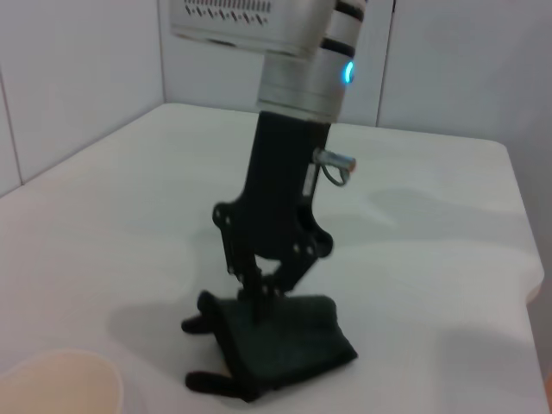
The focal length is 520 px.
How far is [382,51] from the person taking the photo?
829 mm

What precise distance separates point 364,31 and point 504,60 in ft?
0.69

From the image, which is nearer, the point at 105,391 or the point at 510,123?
the point at 105,391

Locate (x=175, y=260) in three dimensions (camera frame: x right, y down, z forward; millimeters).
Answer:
(-93, 50, 515)

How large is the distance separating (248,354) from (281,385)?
31 millimetres

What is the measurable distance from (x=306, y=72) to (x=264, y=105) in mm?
34

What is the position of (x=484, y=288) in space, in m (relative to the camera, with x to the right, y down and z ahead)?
(0.200, 0.074, 0.496)

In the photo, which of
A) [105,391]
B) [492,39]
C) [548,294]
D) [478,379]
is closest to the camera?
[105,391]

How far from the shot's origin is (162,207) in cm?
61.1

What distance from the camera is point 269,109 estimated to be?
327 millimetres

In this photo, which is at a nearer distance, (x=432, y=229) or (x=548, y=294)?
(x=432, y=229)

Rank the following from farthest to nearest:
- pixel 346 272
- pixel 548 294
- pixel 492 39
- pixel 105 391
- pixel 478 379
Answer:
1. pixel 548 294
2. pixel 492 39
3. pixel 346 272
4. pixel 478 379
5. pixel 105 391

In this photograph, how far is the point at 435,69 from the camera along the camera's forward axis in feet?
2.70

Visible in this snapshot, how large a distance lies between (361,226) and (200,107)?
47.3 centimetres

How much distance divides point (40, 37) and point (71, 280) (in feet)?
1.05

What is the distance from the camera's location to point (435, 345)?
0.42 metres

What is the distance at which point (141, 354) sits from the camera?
1.312 feet

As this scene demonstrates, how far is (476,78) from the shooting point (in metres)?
0.81

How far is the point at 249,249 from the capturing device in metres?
0.36

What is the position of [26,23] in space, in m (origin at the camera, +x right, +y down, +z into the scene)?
(-0.278, -0.212, 0.605)

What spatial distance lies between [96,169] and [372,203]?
36.0 cm

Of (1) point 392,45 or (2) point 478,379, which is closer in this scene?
(2) point 478,379

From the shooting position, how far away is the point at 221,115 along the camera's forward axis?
36.29 inches
